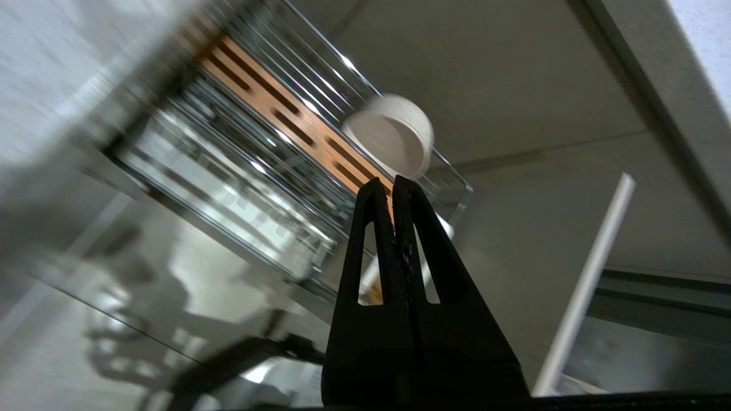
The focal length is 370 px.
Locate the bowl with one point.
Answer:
(394,136)

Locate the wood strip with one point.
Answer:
[286, 111]

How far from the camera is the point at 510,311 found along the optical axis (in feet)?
1.14

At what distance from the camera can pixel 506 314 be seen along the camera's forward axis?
34.9 cm
